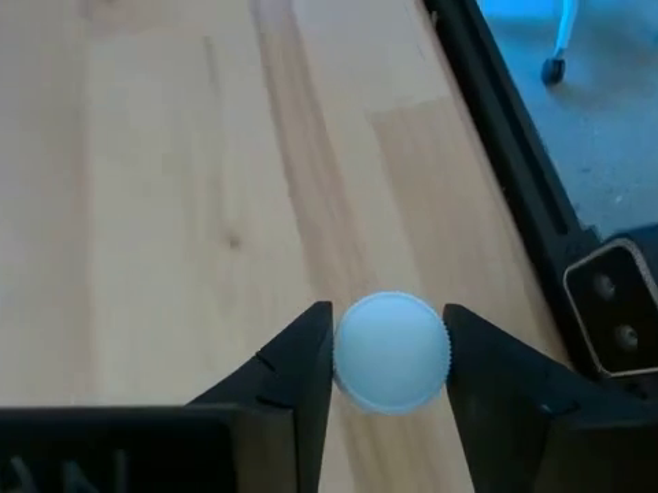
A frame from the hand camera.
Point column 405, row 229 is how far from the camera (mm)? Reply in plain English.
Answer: Point column 405, row 229 sits 202 mm from the camera.
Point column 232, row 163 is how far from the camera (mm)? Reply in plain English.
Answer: Point column 232, row 163 sits 221 mm from the camera.
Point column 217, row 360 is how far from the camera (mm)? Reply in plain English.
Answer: Point column 217, row 360 sits 187 mm from the camera.
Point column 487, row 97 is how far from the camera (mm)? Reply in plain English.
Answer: Point column 487, row 97 sits 221 mm from the camera.
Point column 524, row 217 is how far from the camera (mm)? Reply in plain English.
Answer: Point column 524, row 217 sits 199 mm from the camera.
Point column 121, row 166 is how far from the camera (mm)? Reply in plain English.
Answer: Point column 121, row 166 sits 226 mm from the camera.
